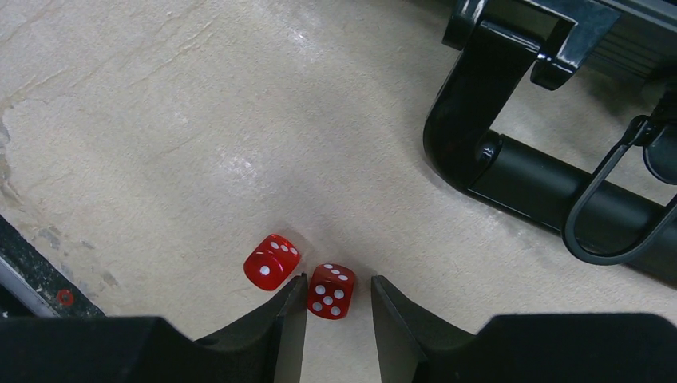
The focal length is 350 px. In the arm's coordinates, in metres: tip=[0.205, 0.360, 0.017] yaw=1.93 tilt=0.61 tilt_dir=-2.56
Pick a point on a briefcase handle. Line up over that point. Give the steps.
Briefcase handle: at (520, 172)
Going straight down, the gripper lands at: (339, 281)
Gap right in the image: about 0.064 m
Gap up in the image: about 0.048 m
Image right, in the arm's axes = (cos(yaw), sin(yaw)) = (cos(1.93), sin(1.93)) = (-0.352, 0.936)
Image up, in the arm's axes = (-sin(yaw), cos(yaw)) = (-0.936, -0.352)
Move = gap right * image right + gap up * image up = 0.064 * (-0.352, 0.936) + 0.048 * (-0.936, -0.352) = (-0.067, 0.043) m
Goal = tip + move = (0.205, 0.360) + (-0.067, 0.043) = (0.138, 0.403) m
Length of the move = sqrt((-0.067)^2 + 0.043^2) = 0.080 m
Lined up before moving (within 0.02 m)? 0.080 >= 0.02, so no
